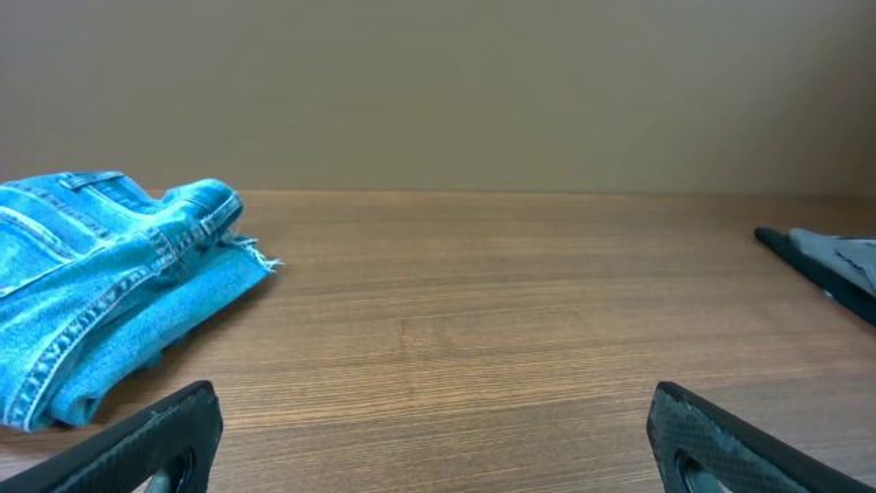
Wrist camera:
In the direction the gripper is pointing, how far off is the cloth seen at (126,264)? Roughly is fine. Approximately 8 inches.
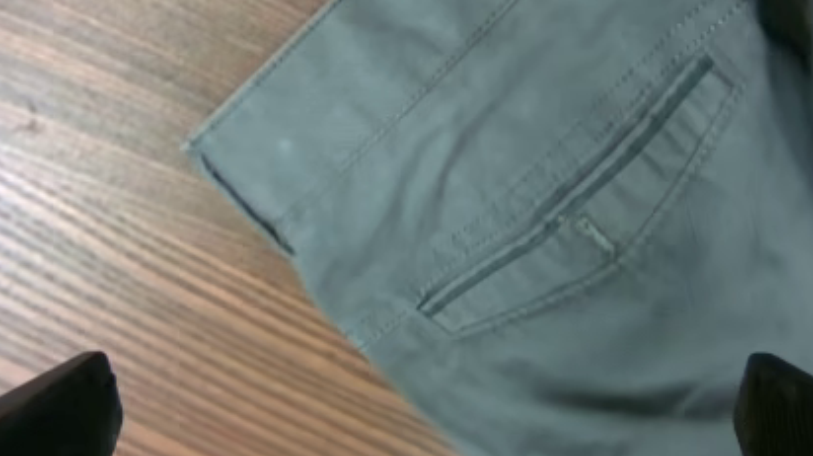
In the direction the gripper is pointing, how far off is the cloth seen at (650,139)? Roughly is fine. Approximately 5 inches.
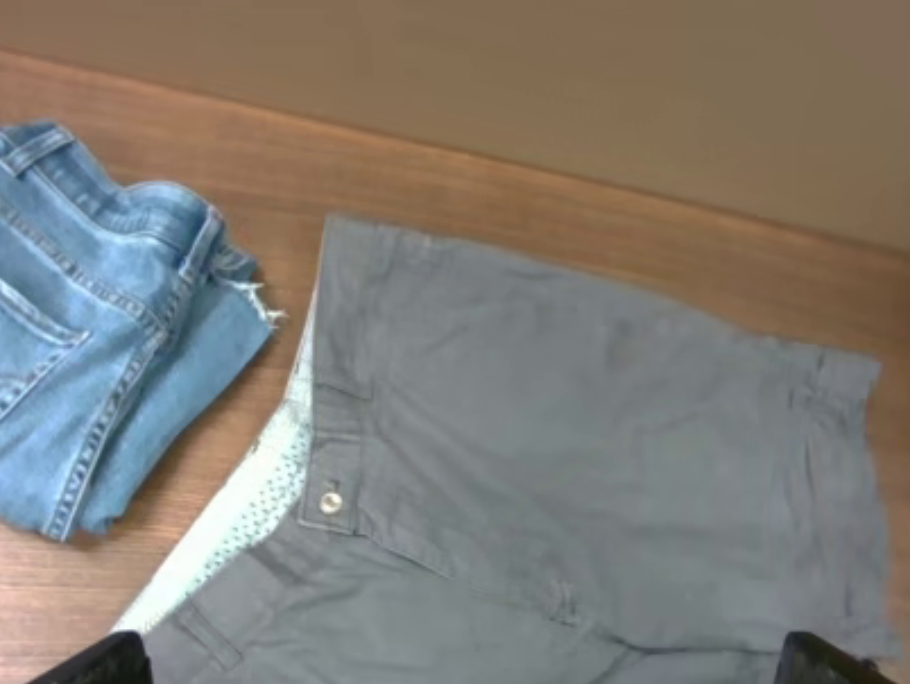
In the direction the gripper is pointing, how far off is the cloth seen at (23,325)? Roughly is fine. Approximately 13 inches.
